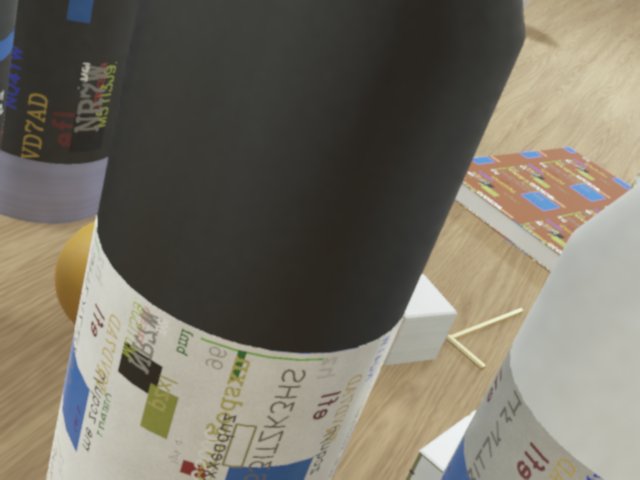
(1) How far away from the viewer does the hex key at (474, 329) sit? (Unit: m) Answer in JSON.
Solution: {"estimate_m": 0.514}
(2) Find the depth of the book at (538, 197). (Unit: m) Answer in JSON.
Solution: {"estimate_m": 0.685}
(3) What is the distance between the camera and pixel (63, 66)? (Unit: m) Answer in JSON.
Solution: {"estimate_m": 0.427}
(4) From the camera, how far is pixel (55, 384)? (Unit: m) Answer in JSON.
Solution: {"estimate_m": 0.376}
